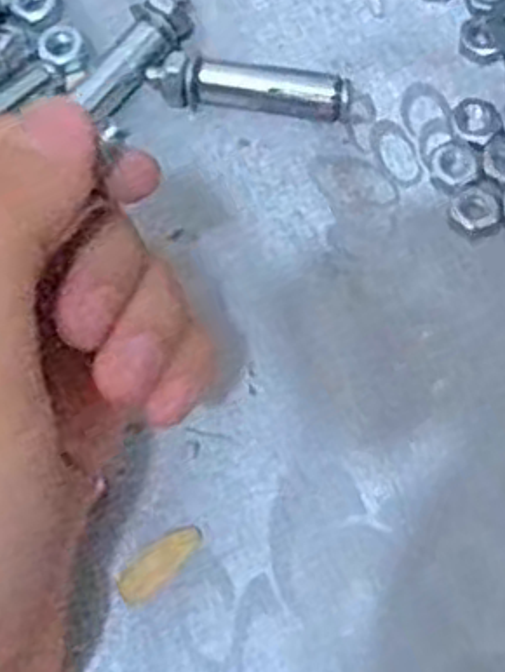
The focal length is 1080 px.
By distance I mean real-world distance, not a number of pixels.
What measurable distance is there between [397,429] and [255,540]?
1.67 inches

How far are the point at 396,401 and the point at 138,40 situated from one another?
12.2cm

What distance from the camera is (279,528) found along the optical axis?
0.842ft

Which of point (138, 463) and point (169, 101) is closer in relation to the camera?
point (138, 463)

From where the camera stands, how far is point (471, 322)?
0.885ft

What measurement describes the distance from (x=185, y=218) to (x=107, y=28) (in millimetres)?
63

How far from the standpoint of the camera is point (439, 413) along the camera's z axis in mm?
263

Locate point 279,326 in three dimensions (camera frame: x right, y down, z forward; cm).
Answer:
(0.7, -0.3, 27.5)

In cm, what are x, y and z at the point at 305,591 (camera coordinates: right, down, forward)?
(1.3, 5.7, 25.2)

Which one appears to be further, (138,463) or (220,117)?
(220,117)

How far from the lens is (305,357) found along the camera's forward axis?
271mm

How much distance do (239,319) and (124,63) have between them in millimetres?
79

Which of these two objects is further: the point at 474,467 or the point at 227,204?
the point at 227,204

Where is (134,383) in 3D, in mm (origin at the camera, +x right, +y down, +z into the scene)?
(-21, 8, 203)

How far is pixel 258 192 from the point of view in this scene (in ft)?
0.944

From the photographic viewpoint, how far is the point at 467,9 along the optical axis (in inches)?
11.64

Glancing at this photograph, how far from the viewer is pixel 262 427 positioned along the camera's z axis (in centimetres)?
26.6

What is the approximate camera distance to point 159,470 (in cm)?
26.6

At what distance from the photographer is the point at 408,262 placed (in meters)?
0.277
